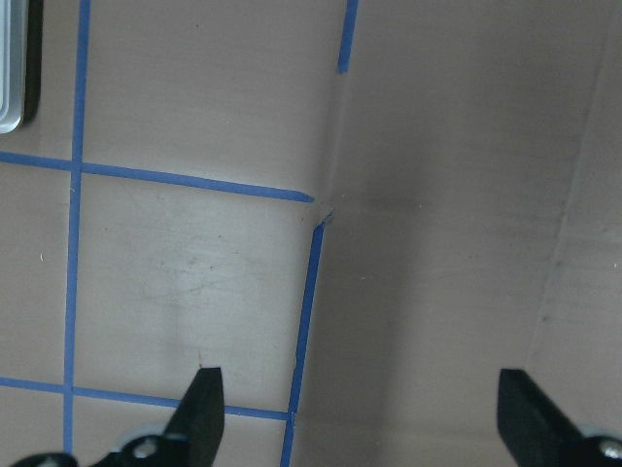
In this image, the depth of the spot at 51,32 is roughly 0.41m.
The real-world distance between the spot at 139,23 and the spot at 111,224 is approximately 0.19m.
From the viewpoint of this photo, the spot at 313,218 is 0.44m away.
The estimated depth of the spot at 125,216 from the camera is 0.44m.
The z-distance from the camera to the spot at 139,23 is 0.41m.
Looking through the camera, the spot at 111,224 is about 0.44m away.
